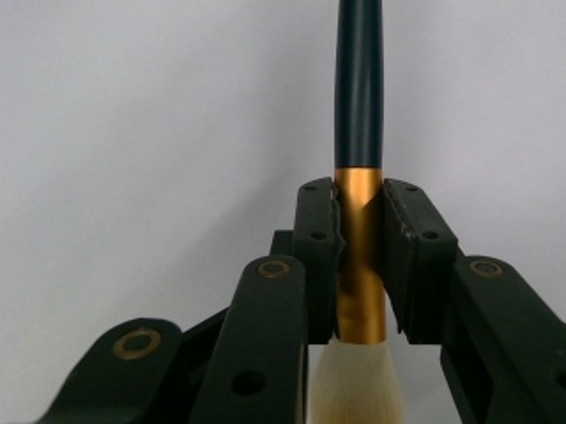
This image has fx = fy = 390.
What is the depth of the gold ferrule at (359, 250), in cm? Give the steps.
True size ≈ 4.1 cm
Opposite edges: (359, 168), (361, 343)
Size in the image = √((361 − 359)² + (343 − 168)²) = 175 px
Depth = focal length × true size / size in the image = 390 × 4.1 / 175 = 9.1 cm
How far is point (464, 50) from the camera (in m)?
0.142
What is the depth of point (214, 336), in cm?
6.9
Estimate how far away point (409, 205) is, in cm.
8.6
